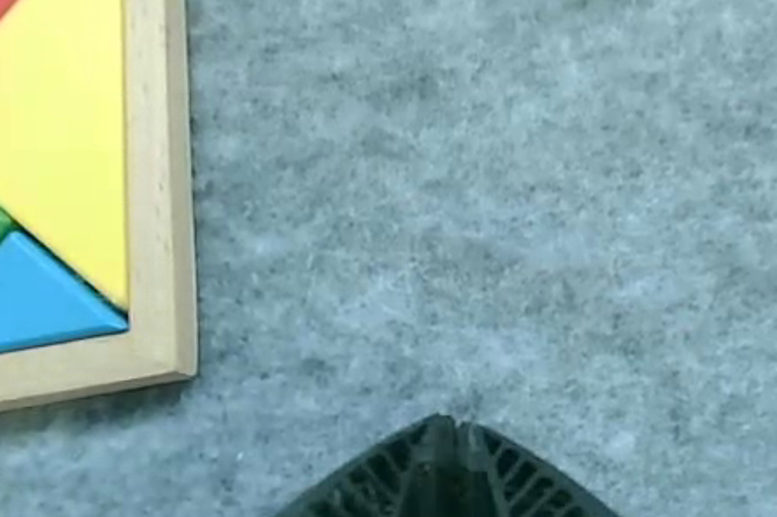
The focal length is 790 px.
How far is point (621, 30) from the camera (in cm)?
15.9
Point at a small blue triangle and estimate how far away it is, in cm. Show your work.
Location: (25, 302)
Endpoints: (8, 234), (27, 347)
Size in pixels = sqrt((27 - 8)^2 + (347 - 234)^2) = 115 px
True size: about 2.4 cm
Distance from the camera = focal length * true size / size in pixels = 790 * 2.4 / 115 = 16.5 cm
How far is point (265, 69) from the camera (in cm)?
16.9
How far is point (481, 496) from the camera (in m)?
0.112
